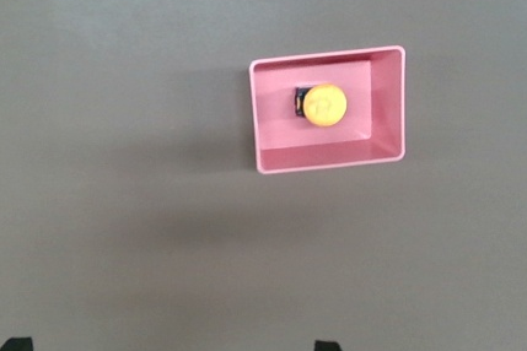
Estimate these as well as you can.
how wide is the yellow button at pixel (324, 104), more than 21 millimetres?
Yes.
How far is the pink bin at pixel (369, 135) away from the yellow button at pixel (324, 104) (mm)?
Approximately 116 millimetres.
